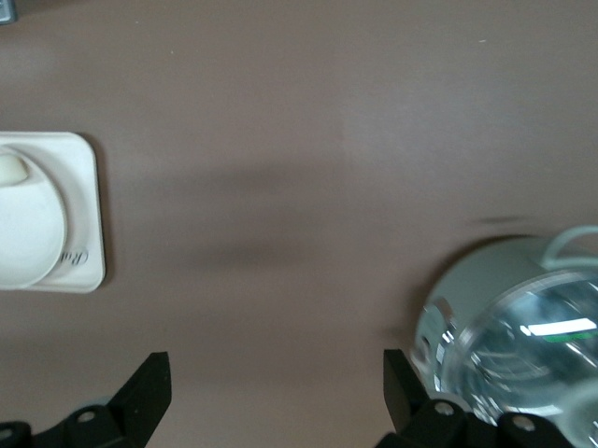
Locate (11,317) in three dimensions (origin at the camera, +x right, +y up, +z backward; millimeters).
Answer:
(-439, -140, -543)

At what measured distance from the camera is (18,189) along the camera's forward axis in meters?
0.496

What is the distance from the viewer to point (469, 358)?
1.188ft

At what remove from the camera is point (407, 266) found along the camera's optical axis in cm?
45.5

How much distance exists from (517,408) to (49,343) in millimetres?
631

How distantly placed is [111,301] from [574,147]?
2.053ft

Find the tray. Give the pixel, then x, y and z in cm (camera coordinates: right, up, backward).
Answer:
[84, 168], at (-29.1, 7.7, -48.2)

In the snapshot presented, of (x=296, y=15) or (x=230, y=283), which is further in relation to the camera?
(x=230, y=283)

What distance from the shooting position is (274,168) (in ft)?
1.481

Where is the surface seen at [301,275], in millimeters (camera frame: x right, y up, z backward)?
(0, -66, -475)

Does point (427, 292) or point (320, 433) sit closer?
point (427, 292)

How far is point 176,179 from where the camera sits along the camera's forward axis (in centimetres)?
46.9

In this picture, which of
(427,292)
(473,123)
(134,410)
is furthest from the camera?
(427,292)

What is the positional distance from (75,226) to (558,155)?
622 mm

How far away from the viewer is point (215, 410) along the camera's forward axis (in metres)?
0.529

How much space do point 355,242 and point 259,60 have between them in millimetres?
250

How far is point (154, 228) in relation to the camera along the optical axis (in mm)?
487

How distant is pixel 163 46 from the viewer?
0.439 metres
